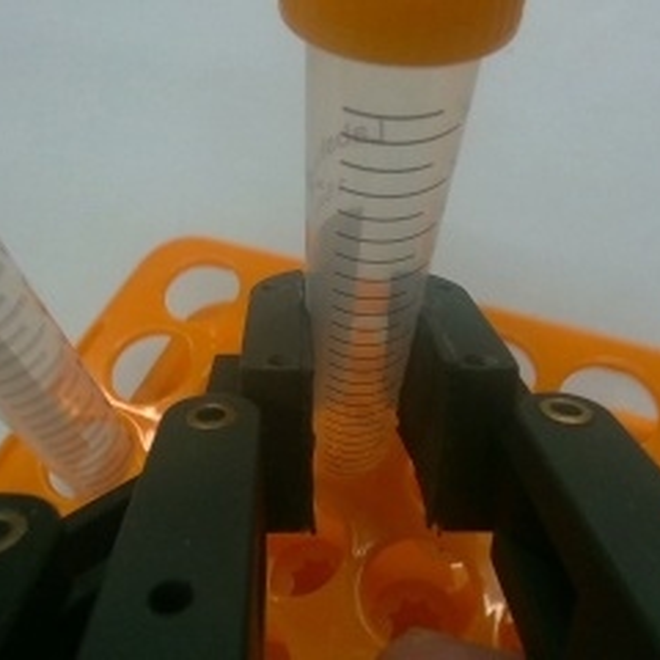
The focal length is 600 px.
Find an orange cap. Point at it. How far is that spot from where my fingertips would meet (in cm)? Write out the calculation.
Where the fingertips would meet: pixel (357, 364), depth ~ 11.2 cm
Orange cap: pixel (411, 34), depth ~ 5.2 cm
Forward = object depth - fingertip depth = 5.2 - 11.2 = -6.0 cm
Right of the fingertips ~ 0.0 cm
Down from the fingertips ~ -3.2 cm
Distance = sqrt(forward**2 + right**2 + down**2) = sqrt((-6.0)**2 + 0.0**2 + (-3.2)**2) = 6.8 cm
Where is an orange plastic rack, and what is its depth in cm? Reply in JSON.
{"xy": [372, 578], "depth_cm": 10.0}
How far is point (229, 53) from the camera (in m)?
0.296
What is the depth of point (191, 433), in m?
0.070
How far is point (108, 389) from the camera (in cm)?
12.6
